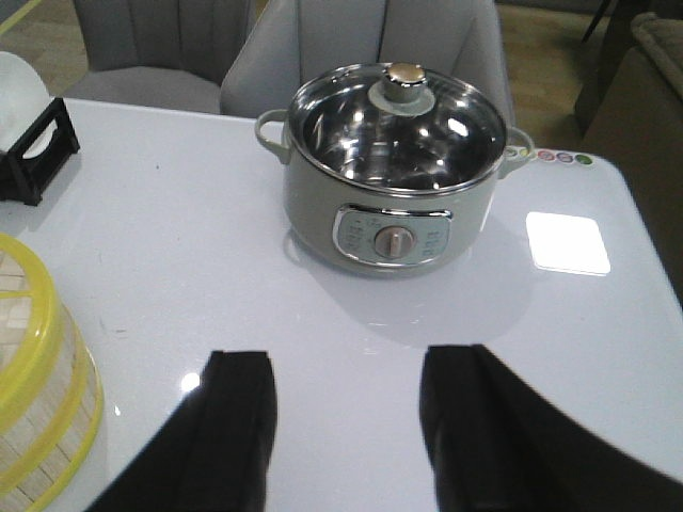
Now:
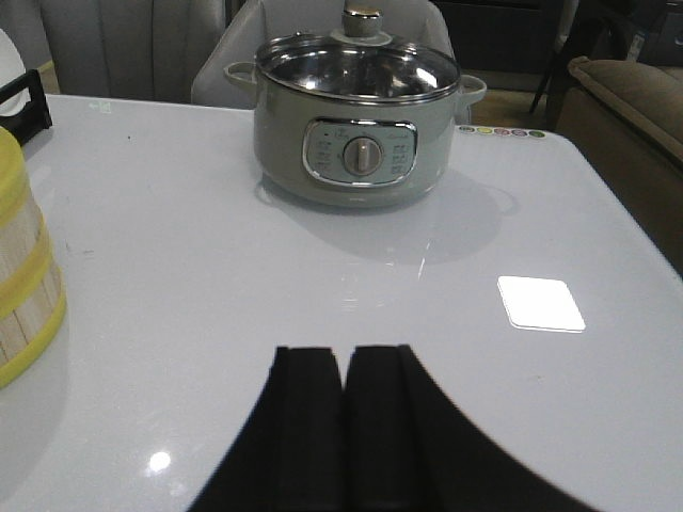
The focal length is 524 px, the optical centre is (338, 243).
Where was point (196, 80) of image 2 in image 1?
[225, 81]
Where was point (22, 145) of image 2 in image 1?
[53, 178]
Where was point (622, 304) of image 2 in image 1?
[646, 411]
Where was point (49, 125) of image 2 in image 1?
[77, 149]
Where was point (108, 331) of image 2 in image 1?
[143, 435]
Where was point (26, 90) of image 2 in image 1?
[52, 122]
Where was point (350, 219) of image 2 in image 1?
[378, 285]
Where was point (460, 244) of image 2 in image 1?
[488, 324]
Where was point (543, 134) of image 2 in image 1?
[591, 159]
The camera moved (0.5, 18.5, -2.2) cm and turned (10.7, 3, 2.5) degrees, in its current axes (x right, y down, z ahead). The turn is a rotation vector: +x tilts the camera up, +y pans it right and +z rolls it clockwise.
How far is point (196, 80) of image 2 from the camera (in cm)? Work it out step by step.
Same point in image 1: (225, 81)
Lens distortion: small
With the camera's turn undone = (225, 81) rotated by (-10.7, -3, -2.5) degrees = (196, 188)
Shift in y = 188 - 80 = 108 px
Pixels from centre = 188 - 243 = -55 px
Depth = (focal length * move down - pixels from centre * move ahead) / shift = (524 * 18.5 - (-55) * (-2.2)) / 108 = (9694 - 121) / 108 = 9573 / 108 = 88.6 cm
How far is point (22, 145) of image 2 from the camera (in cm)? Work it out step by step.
Same point in image 1: (53, 178)
Lens distortion: small
With the camera's turn undone = (53, 178) rotated by (-10.7, -3, -2.5) degrees = (17, 289)
Shift in y = 289 - 145 = 144 px
Pixels from centre = 289 - 243 = 46 px
Depth = (focal length * move down - pixels from centre * move ahead) / shift = (524 * 18.5 - 46 * (-2.2)) / 144 = (9694 - (-101.2)) / 144 = 9795.2 / 144 = 68.0 cm
